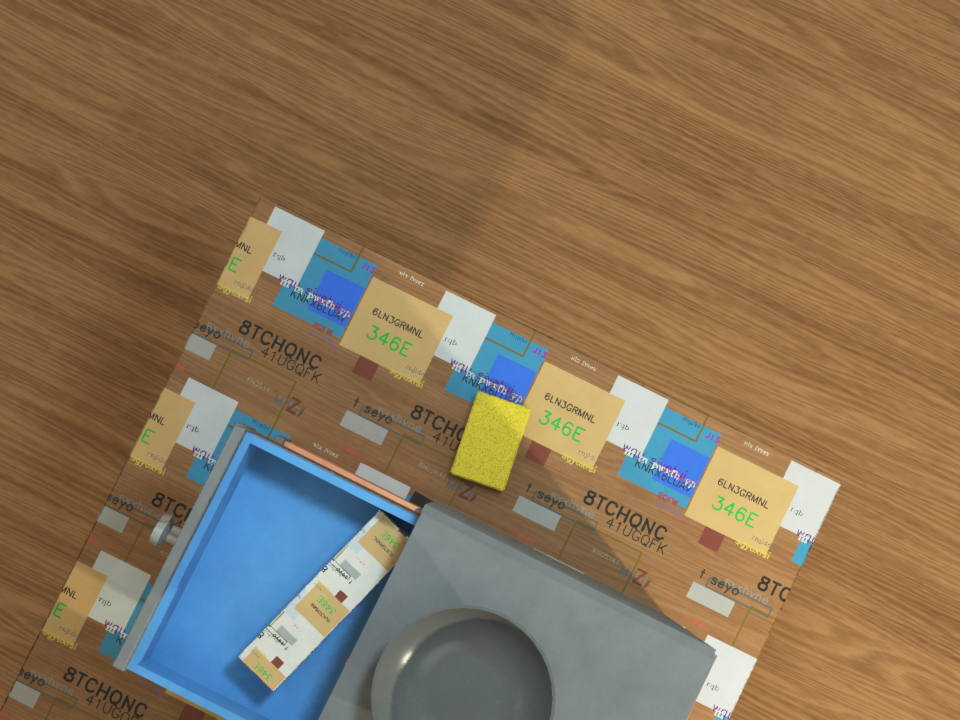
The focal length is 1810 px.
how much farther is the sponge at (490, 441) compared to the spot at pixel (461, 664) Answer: 0.47 metres
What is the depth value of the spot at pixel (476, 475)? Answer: 2.20 metres
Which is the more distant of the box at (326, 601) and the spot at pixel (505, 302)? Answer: the spot at pixel (505, 302)
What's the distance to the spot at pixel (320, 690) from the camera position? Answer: 1.82 metres
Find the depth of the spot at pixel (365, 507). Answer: 1.83 metres
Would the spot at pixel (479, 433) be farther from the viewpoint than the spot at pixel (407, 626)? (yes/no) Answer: yes
